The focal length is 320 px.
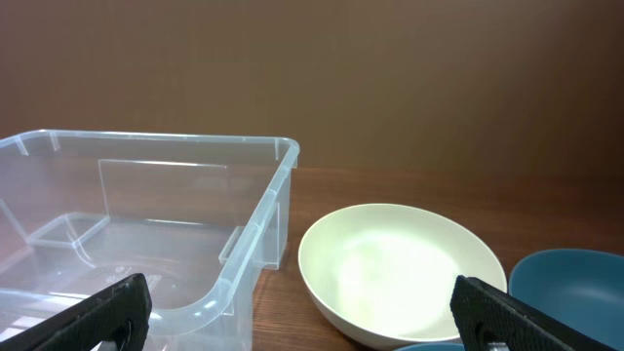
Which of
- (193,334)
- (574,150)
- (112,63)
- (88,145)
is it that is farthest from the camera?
(112,63)

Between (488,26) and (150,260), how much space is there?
59.7 cm

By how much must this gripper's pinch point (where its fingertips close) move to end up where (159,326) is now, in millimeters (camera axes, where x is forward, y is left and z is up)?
(59, 73, -40)

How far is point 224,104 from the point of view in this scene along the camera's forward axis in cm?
60.9

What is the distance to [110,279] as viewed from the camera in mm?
357

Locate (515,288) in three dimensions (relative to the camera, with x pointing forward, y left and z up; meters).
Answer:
(0.291, -0.191, -0.106)

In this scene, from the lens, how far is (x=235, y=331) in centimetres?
23.4

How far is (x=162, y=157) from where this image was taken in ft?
1.376

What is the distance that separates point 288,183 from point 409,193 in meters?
0.270

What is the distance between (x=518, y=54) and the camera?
0.508m

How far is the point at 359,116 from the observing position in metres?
0.584

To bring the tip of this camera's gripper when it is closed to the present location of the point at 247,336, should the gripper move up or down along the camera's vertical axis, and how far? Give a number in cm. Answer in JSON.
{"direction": "down", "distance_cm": 10.4}

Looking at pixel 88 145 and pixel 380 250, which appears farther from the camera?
pixel 88 145

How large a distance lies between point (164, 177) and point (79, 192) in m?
0.150

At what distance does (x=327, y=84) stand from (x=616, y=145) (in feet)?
1.713

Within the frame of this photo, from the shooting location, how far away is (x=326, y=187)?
1.839ft

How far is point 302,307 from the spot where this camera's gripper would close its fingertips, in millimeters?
249

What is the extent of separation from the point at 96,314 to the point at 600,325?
0.411m

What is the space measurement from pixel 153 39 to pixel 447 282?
611mm

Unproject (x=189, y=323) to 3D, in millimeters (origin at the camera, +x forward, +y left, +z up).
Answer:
(159, 60, -75)

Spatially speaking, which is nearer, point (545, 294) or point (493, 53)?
point (545, 294)

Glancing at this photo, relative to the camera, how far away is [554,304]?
316mm

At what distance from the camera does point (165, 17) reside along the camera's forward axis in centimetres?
55.1

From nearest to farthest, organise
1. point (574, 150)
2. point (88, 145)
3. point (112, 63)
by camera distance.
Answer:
point (88, 145), point (574, 150), point (112, 63)

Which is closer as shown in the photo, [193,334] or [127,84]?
[193,334]

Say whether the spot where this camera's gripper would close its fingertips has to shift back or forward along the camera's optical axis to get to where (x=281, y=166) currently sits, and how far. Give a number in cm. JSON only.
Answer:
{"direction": "forward", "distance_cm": 22.2}

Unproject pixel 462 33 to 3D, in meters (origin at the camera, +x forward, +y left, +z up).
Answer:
(0.504, -0.246, 0.226)
